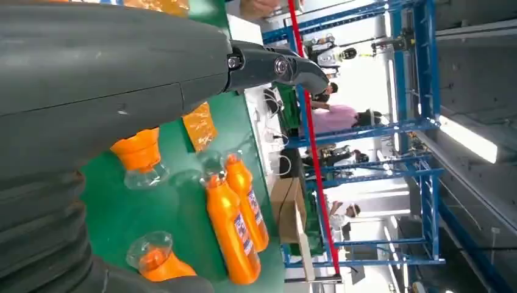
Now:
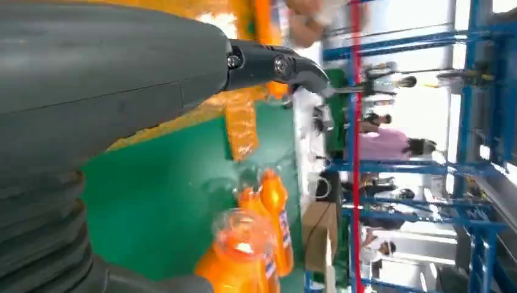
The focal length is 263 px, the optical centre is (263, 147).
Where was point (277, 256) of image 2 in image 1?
[252, 234]
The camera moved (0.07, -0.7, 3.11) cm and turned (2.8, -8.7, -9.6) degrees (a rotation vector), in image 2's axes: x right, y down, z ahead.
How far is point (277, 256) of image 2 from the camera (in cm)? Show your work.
Match in image 1: (252, 234)
Lens distortion: small
With the camera's turn undone = (252, 234) rotated by (-2.8, 8.7, 9.6) degrees = (276, 249)
Disparity in y = 249 - 256 = -7 px, too small to triangulate
Depth by eye ≈ 60.4 cm
